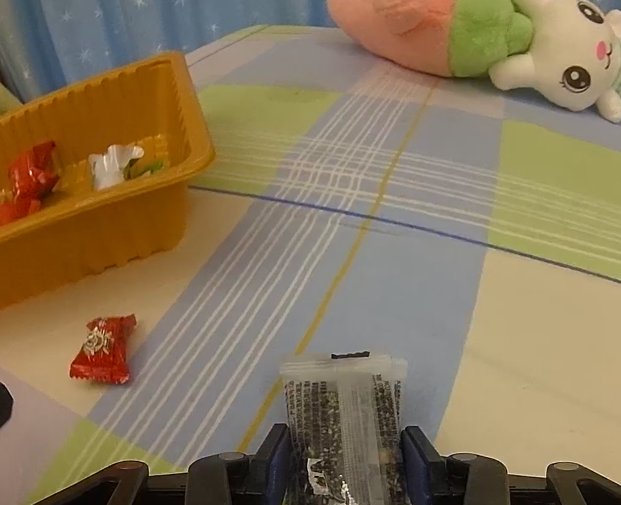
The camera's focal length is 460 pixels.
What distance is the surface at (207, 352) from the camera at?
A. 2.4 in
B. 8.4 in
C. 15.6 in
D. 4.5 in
B. 8.4 in
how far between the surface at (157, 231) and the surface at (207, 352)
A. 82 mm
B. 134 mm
A. 82 mm
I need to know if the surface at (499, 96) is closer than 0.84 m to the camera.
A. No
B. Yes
B. Yes
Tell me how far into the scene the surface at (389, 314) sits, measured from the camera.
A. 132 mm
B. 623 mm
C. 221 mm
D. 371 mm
C. 221 mm
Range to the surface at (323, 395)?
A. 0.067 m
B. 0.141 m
B. 0.141 m
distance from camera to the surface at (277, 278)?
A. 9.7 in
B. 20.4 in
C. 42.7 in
A. 9.7 in
